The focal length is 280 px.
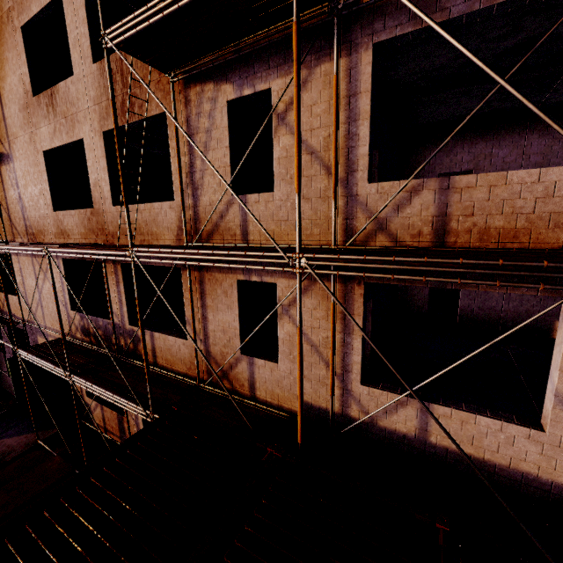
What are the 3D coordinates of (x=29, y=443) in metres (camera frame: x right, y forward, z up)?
(-10.30, 11.51, -6.63)

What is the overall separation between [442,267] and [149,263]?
7.99 meters

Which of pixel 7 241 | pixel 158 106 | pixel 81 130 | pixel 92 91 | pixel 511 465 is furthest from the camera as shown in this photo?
pixel 7 241

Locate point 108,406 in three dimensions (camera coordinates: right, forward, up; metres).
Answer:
(-7.25, 11.80, -5.26)

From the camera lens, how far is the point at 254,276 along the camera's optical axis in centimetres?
671

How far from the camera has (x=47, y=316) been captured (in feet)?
42.8

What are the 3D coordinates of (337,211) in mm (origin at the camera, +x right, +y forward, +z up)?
(1080, 5441, 1352)

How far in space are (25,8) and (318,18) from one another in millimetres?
11141

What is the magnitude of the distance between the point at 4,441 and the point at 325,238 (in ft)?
51.6

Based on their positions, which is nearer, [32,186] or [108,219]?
[108,219]

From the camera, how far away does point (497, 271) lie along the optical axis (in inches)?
116

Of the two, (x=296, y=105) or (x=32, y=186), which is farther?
(x=32, y=186)

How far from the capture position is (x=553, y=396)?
4.31 m

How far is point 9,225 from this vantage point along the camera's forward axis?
13.3 metres

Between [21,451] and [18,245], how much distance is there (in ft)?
27.2

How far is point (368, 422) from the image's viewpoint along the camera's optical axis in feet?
19.5

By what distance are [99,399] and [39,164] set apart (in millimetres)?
9865

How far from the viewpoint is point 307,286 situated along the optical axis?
6.06 meters

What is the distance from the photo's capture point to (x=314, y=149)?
5.44 meters

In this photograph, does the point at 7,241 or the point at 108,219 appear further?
the point at 7,241

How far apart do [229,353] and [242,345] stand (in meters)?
0.78

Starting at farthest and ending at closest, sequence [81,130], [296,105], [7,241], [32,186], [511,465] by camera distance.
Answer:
[7,241], [32,186], [81,130], [511,465], [296,105]

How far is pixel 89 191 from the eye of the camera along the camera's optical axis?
12344mm
